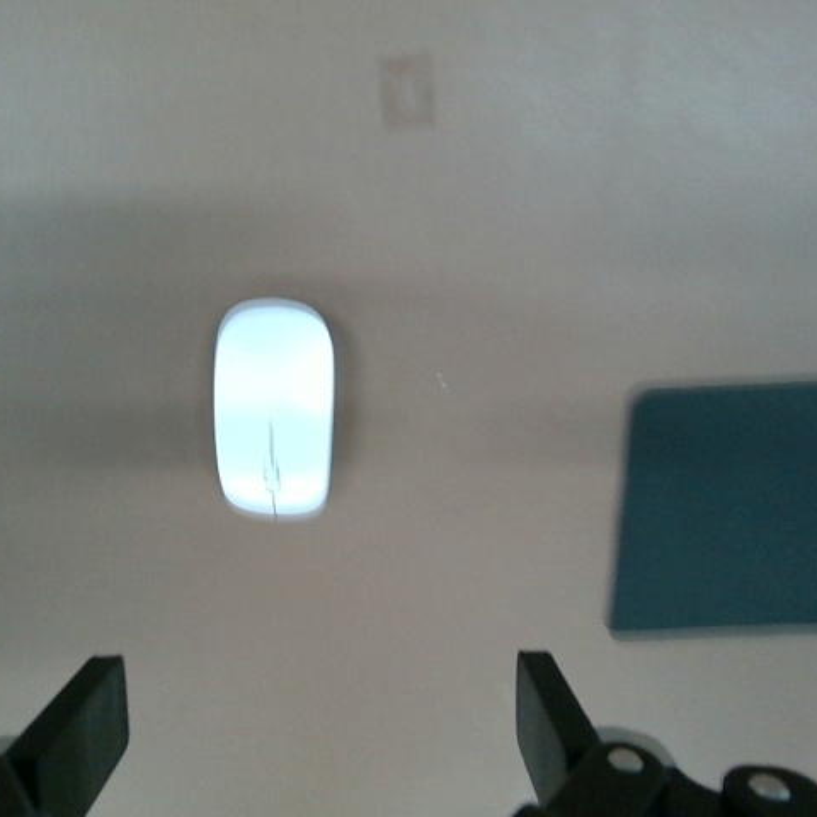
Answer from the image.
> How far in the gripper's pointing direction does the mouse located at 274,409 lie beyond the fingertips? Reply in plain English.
Projected onto the approach axis, the distance from the fingertips to the mouse located at 274,409 comes to 169mm.
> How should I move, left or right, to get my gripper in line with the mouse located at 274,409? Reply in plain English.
With the gripper as reference, the mouse located at 274,409 sits to the left.
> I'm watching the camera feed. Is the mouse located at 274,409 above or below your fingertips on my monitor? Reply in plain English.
In the shot, the mouse located at 274,409 is above the fingertips.
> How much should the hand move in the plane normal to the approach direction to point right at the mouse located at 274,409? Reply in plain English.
To center the mouse located at 274,409 on the tool axis, the gripper moves 35mm left and 51mm up.
